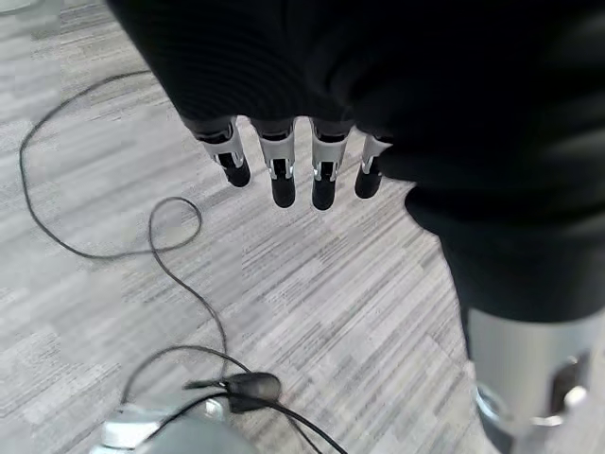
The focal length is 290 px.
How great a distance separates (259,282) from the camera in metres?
0.614

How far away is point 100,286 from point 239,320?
265 millimetres

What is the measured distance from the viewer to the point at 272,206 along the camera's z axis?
2.260ft

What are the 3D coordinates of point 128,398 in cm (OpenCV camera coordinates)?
(-30.5, 26.1, 49.4)

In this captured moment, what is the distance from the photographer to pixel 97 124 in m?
0.664

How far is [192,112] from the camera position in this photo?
85mm

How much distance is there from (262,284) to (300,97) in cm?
55.9

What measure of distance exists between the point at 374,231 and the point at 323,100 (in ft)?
2.163

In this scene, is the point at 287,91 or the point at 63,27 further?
the point at 63,27

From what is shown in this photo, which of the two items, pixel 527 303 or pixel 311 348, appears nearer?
pixel 527 303

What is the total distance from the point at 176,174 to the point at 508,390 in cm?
71.1

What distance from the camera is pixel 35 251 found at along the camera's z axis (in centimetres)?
55.0

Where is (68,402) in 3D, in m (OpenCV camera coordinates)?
(-0.394, 0.260, 0.477)

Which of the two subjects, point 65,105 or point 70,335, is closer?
point 70,335

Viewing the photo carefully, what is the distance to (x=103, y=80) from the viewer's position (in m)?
0.703

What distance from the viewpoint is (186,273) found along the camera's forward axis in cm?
59.1

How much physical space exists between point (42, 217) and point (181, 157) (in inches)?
11.41

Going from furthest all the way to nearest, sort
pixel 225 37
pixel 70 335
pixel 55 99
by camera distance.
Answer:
pixel 55 99 > pixel 70 335 > pixel 225 37

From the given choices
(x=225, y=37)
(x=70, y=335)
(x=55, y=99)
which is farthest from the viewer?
(x=55, y=99)

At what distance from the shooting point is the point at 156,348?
1.742 ft

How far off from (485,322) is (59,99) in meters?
0.917

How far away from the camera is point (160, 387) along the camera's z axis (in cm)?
51.0

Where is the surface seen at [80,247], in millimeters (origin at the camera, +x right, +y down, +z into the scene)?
(-442, 8, 570)
